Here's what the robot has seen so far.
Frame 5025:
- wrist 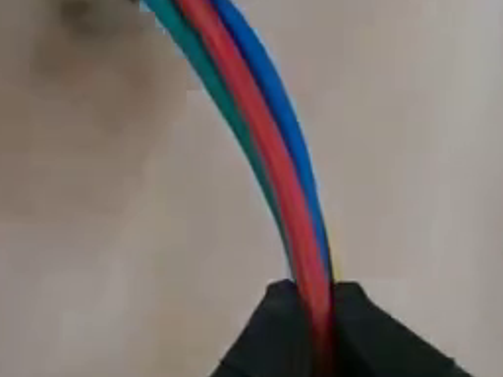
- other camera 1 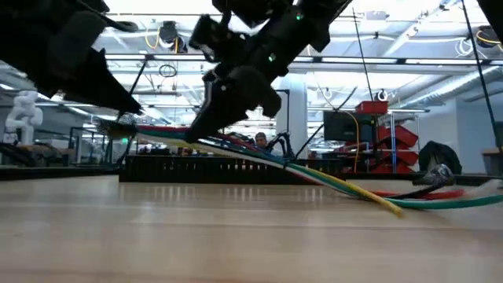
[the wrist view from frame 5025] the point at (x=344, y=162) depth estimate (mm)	199
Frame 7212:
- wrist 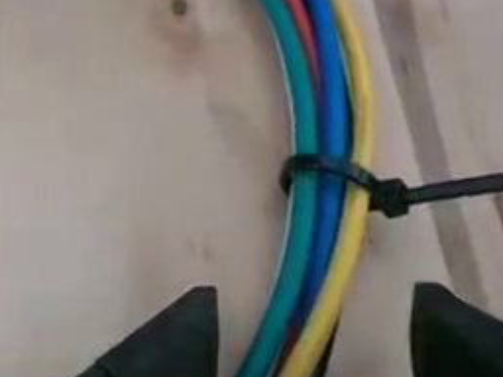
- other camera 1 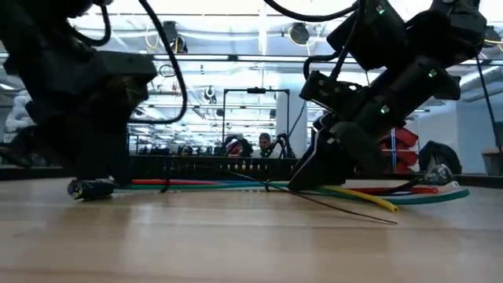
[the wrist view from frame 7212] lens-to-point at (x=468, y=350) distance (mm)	81
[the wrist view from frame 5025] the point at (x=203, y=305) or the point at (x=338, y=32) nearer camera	point at (x=203, y=305)
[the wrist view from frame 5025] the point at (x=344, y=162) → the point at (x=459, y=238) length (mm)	44
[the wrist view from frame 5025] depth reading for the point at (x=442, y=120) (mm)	216
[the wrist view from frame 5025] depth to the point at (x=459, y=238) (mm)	202
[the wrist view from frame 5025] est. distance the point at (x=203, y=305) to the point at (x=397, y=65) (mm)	107
